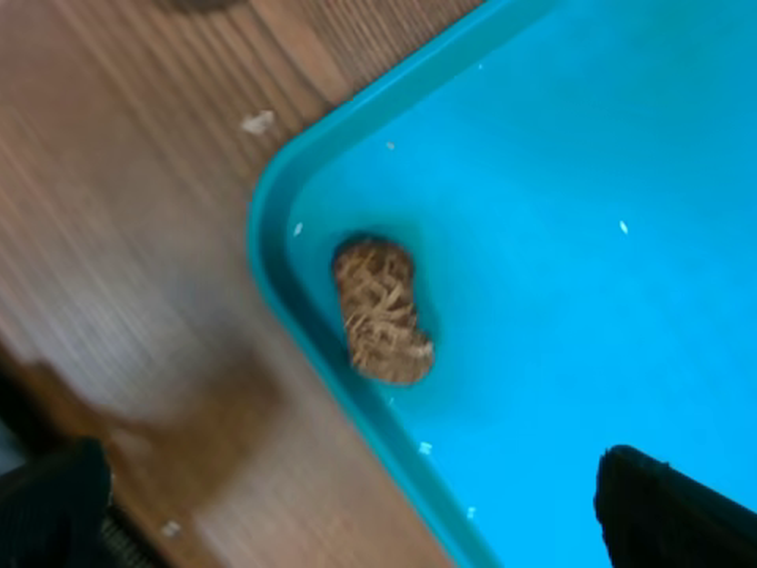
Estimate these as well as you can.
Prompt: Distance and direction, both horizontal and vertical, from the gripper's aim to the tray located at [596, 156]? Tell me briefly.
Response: Jog 107 mm right and 24 mm up.

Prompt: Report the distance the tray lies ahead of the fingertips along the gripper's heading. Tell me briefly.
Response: Close to 156 mm.

